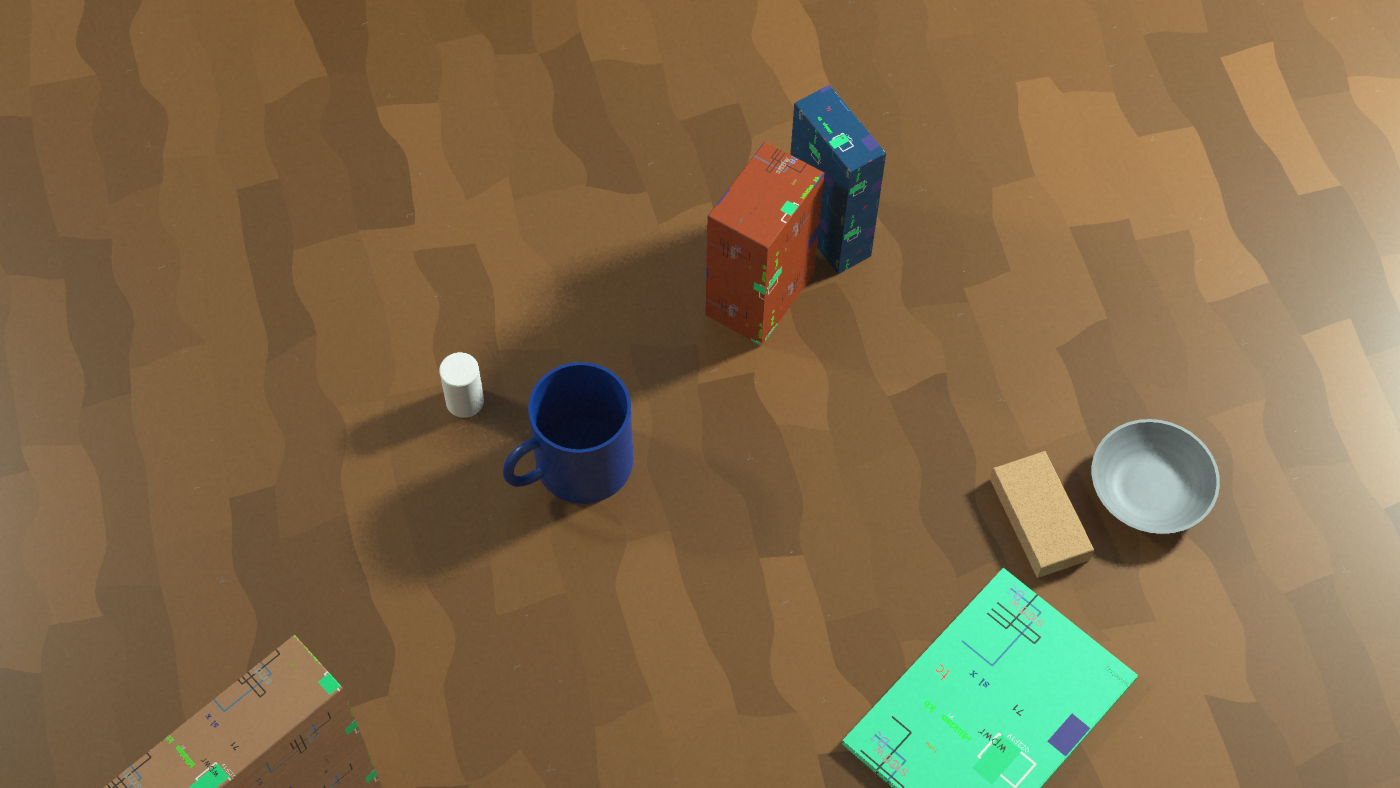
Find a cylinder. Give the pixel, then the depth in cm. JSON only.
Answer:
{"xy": [461, 385], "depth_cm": 192.0}

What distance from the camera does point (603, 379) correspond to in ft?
6.223

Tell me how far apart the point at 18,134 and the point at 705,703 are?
2.998ft

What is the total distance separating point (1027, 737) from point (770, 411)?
0.388 metres

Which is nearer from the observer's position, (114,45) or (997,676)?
(997,676)

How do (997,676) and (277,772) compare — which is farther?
(997,676)

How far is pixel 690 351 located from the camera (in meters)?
2.010

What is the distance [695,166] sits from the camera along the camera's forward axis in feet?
6.928

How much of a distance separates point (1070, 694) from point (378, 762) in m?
0.600

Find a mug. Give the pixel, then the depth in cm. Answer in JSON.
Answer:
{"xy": [577, 422], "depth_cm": 196.8}

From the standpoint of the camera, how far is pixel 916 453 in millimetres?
1960

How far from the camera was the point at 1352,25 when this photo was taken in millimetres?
2202

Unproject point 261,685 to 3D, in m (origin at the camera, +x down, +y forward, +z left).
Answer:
(0.212, 1.542, 0.319)

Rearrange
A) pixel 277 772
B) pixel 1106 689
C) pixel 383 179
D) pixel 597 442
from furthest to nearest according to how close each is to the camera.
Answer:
pixel 383 179, pixel 597 442, pixel 1106 689, pixel 277 772

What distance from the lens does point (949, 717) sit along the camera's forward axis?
1826 millimetres

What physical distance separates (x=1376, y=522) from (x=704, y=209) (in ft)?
2.294

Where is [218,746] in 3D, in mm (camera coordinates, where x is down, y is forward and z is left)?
(253, 1520, 346)

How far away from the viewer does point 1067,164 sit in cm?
211.6

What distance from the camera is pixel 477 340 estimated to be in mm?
2014
